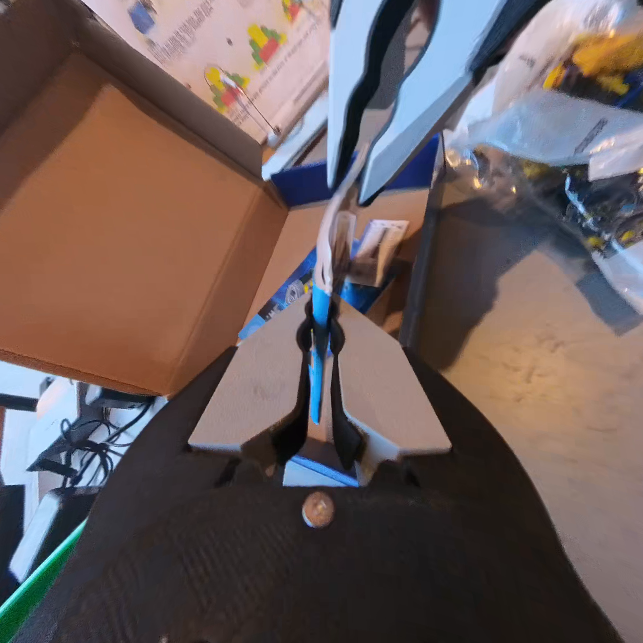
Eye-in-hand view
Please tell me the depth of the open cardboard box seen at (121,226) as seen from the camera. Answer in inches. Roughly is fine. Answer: I'd say 12 inches.
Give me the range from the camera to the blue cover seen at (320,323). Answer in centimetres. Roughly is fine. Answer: The depth is 12 centimetres.
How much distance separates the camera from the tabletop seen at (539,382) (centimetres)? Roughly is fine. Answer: Approximately 20 centimetres.
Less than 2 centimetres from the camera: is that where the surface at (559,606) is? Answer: no
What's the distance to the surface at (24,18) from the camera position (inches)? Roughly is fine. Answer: It's roughly 9 inches from the lens.
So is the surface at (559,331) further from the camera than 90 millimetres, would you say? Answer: yes
